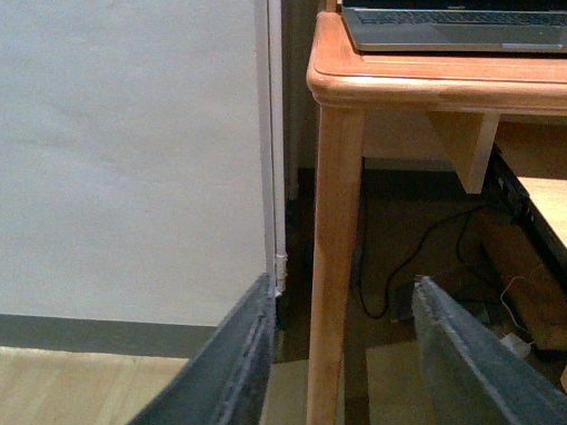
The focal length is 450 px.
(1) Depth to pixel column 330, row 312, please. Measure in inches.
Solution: Maybe 19.7 inches.
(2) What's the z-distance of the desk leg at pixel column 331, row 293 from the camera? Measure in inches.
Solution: The camera is 18.9 inches from the desk leg at pixel column 331, row 293.
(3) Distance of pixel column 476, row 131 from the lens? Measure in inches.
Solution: It's 14.3 inches away.
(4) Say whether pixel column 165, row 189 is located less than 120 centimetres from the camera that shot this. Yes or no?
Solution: yes
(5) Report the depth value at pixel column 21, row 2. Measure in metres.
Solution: Around 0.606 metres.
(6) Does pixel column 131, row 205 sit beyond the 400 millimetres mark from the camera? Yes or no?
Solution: yes
